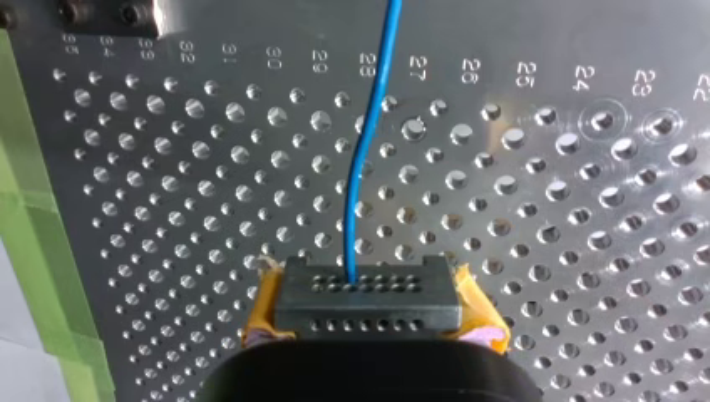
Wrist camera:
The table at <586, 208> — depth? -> Around 20.4 centimetres.
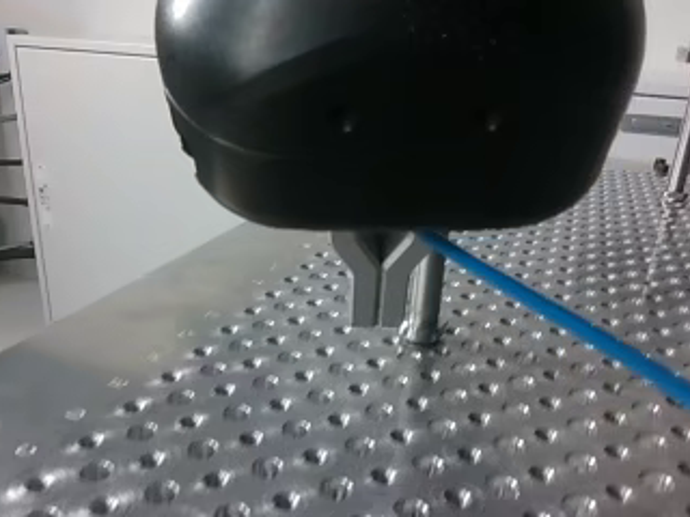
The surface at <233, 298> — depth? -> Around 28.3 centimetres.
